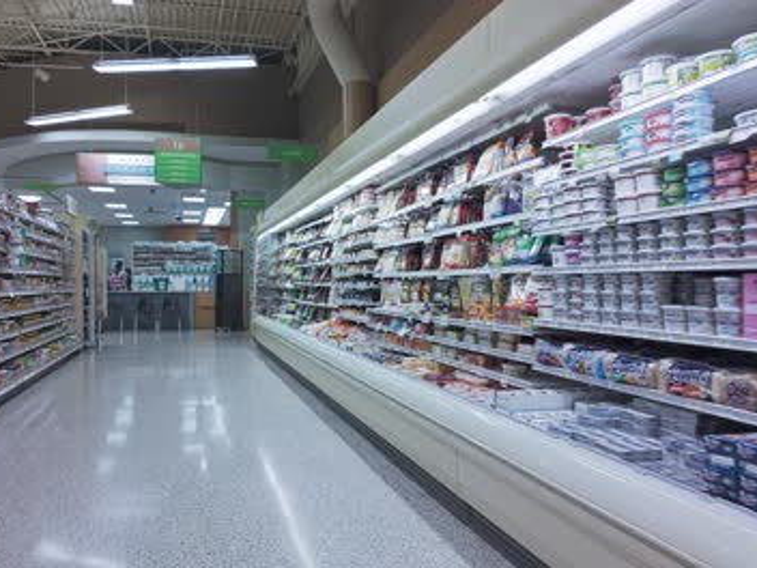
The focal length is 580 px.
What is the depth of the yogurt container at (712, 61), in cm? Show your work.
Edge pixels: (697, 67), (734, 54)
Physical size ≈ 13.2 cm
Size in the image = sqrt((734 - 697)^2 + (67 - 54)^2) = 39 px
Distance from the camera = focal length * physical size / size in the image = 580 * 13.2 / 39 = 196.3 cm
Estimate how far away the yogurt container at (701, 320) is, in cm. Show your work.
Edge pixels: (700, 306), (700, 334)
Physical size ≈ 9.7 cm
Size in the image = 334 - 306 = 28 px
Distance from the camera = focal length * physical size / size in the image = 580 * 9.7 / 28 = 200.9 cm
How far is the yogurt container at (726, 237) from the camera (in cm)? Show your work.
Edge pixels: (710, 237), (740, 236)
Physical size ≈ 9.6 cm
Size in the image = sqrt((740 - 710)^2 + (237 - 236)^2) = 30 px
Distance from the camera = focal length * physical size / size in the image = 580 * 9.6 / 30 = 185.6 cm
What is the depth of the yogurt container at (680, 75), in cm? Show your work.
Edge pixels: (667, 80), (698, 66)
Physical size ≈ 12.1 cm
Size in the image = sqrt((698 - 667)^2 + (80 - 66)^2) = 34 px
Distance from the camera = focal length * physical size / size in the image = 580 * 12.1 / 34 = 206.4 cm
